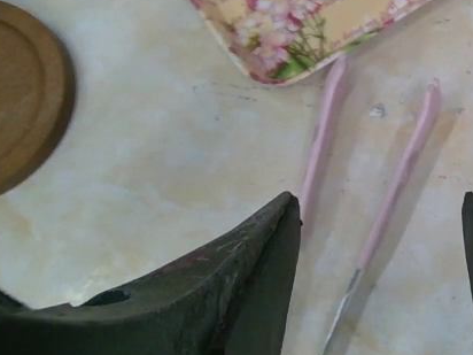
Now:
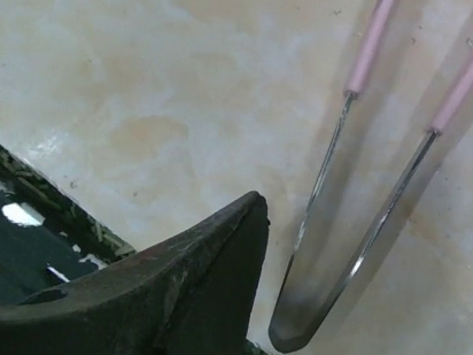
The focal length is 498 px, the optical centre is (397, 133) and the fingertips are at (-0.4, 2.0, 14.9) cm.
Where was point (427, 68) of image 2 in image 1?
[356, 211]
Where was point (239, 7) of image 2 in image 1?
[209, 191]
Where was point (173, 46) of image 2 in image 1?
[166, 231]
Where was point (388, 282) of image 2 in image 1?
out of view
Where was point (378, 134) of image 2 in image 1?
[322, 270]
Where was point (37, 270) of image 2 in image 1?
out of view
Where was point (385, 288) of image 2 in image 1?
out of view
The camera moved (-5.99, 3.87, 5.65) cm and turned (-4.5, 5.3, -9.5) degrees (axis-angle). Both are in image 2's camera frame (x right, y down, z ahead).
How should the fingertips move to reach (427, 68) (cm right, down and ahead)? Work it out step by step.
Same point in image 1: (356, 211)
Lens distortion: small
Without the rotation = (356, 211) rotated by (4.5, -5.3, 9.5) degrees = (301, 161)
Parallax in x = 301 - 427 = -126 px
Pixels from centre = 301 - 397 = -96 px
Depth = (focal length · move right - pixels from centre · move ahead) / parallax = (498 · (-5.99) - (-96) · 5.65) / (-126) = (-2983.02 - (-542.4)) / (-126) = -2440.62 / (-126) = 19.4 cm
Right of the camera = (x - centre x) · depth / focal length = (427 - 397) · 19.4 / 498 = 1.2 cm
Down from the camera = (y - centre y) · depth / focal length = (68 - 133) · 19.4 / 498 = -2.5 cm
From the fingertips = (right, down, depth) - fingertips = (1.2, -2.5, 19.4) - (-0.4, 2.0, 14.9) = (1.6, -4.5, 4.5) cm
Would closing now pinch that exact spot? no
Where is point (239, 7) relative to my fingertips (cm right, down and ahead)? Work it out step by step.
Same point in image 1: (209, 191)
Lens distortion: small
Without the rotation = (209, 191) rotated by (4.5, -5.3, 9.5) degrees = (151, 117)
Parallax in y = 117 - 7 = 110 px
Pixels from centre = 117 - 133 = -16 px
Depth = (focal length · move down - pixels from centre · move ahead) / parallax = (498 · 3.87 - (-16) · 5.65) / 110 = (1927.26 - (-90.4)) / 110 = 2017.66 / 110 = 18.3 cm
Right of the camera = (x - centre x) · depth / focal length = (239 - 397) · 18.3 / 498 = -5.8 cm
Down from the camera = (y - centre y) · depth / focal length = (7 - 133) · 18.3 / 498 = -4.6 cm
From the fingertips = (right, down, depth) - fingertips = (-5.8, -4.6, 18.3) - (-0.4, 2.0, 14.9) = (-5.4, -6.6, 3.4) cm
Would closing now pinch that exact spot? no
